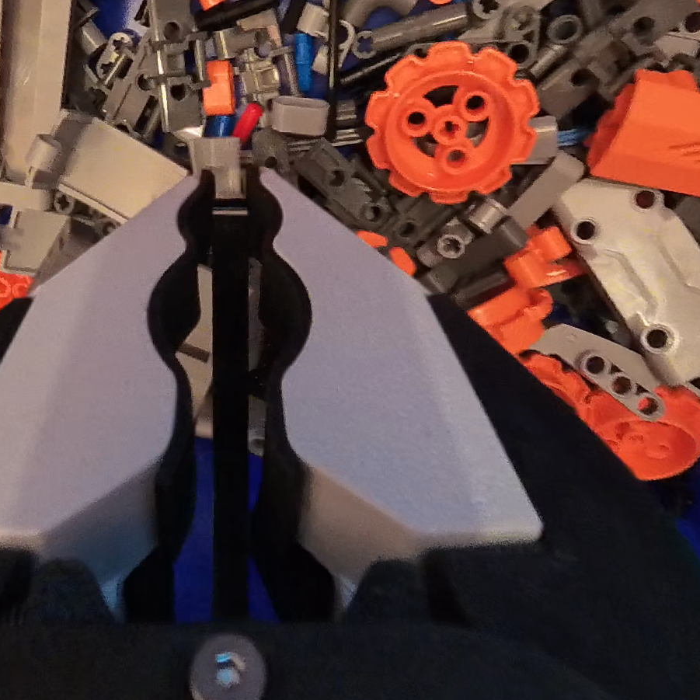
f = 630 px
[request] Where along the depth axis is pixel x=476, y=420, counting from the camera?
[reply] 8.2 cm
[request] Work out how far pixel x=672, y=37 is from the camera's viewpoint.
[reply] 16.0 cm
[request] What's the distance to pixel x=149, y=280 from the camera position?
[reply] 9.3 cm
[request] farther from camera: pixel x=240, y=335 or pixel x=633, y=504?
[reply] Pixel x=240, y=335
